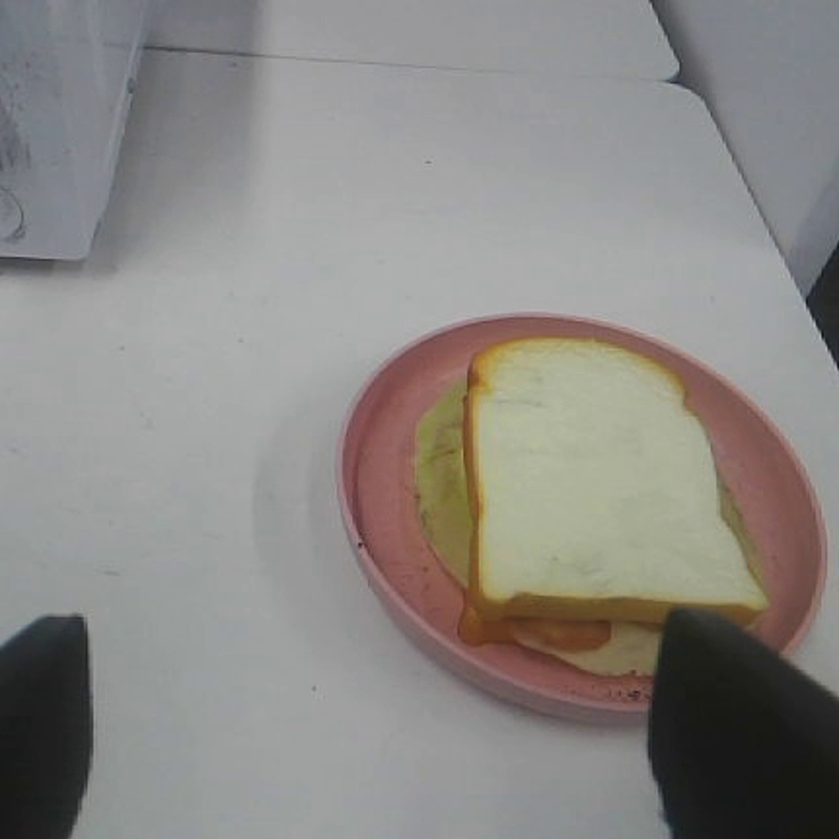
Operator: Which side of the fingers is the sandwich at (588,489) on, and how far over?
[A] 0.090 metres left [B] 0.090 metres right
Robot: [B]
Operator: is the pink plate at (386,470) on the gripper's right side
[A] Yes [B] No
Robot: [A]
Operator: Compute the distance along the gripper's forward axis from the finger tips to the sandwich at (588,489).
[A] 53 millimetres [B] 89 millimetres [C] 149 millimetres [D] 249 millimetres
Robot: [D]
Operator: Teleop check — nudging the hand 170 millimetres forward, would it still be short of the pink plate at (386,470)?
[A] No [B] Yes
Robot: [B]
